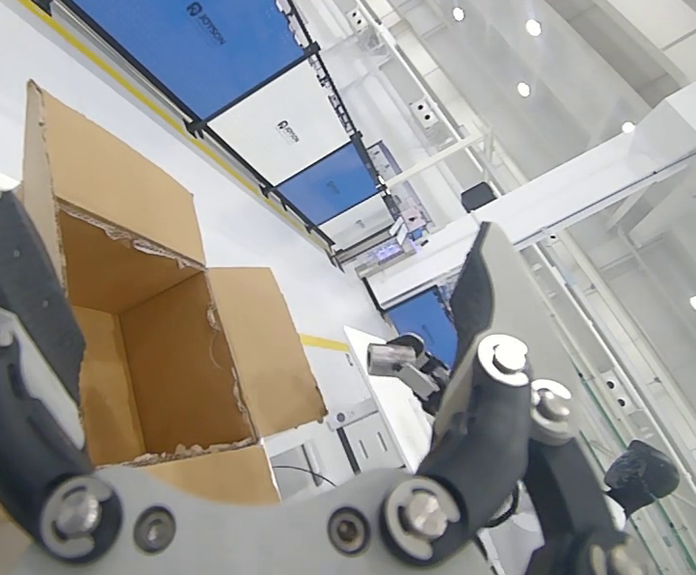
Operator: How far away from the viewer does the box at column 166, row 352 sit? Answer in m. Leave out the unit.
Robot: 0.61
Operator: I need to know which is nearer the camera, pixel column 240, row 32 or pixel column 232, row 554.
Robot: pixel column 232, row 554
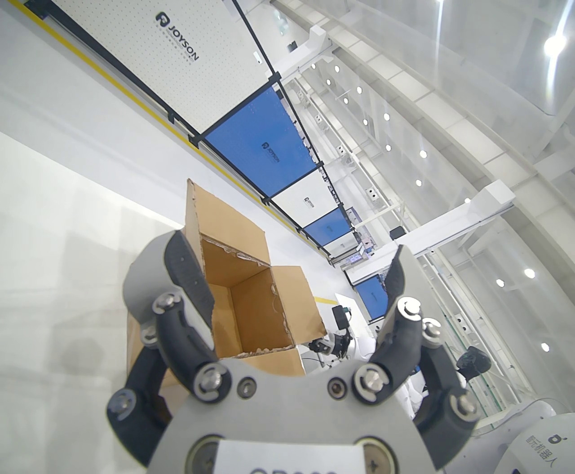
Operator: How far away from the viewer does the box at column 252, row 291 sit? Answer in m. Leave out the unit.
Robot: 0.63
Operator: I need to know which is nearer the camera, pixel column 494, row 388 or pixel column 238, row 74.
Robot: pixel column 238, row 74
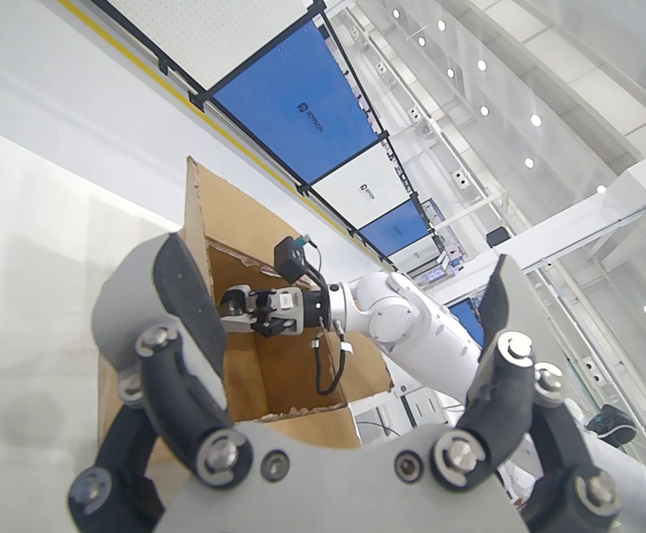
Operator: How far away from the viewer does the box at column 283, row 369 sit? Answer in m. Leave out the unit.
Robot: 0.62
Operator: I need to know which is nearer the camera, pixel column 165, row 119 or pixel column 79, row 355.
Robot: pixel column 79, row 355
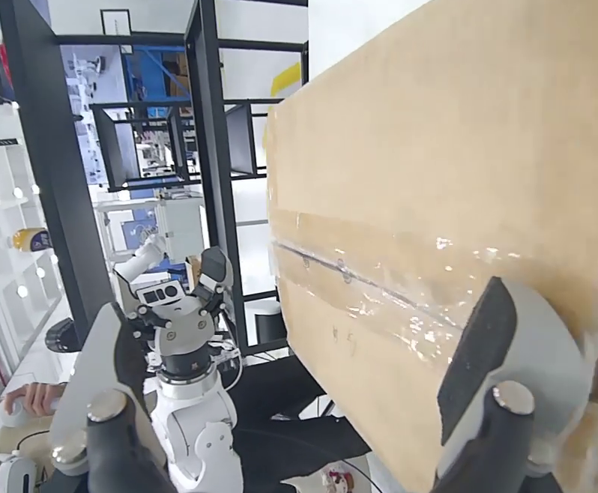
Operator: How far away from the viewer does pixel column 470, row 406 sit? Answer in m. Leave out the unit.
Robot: 0.07
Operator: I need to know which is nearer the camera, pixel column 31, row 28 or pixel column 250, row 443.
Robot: pixel column 31, row 28
